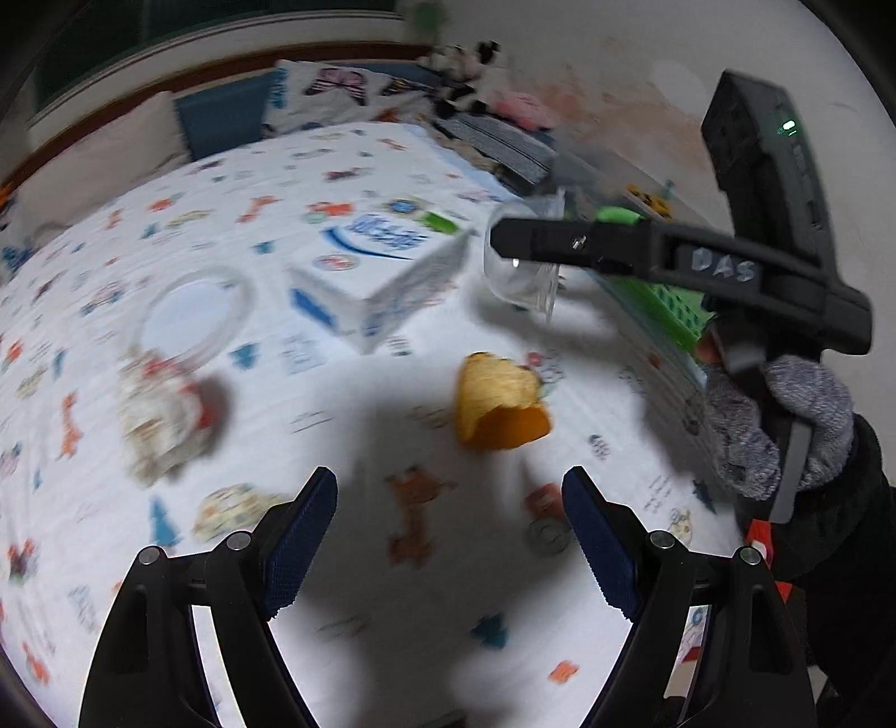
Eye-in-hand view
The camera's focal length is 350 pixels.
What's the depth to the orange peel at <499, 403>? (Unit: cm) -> The estimated depth of the orange peel at <499, 403> from the camera is 15.9 cm.
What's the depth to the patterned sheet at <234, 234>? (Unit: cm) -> The estimated depth of the patterned sheet at <234, 234> from the camera is 22.8 cm.
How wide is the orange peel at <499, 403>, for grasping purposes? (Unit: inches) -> The orange peel at <499, 403> measures 1.7 in across.
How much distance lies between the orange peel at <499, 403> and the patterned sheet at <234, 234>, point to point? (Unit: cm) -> The distance of the orange peel at <499, 403> from the patterned sheet at <234, 234> is about 25.0 cm.
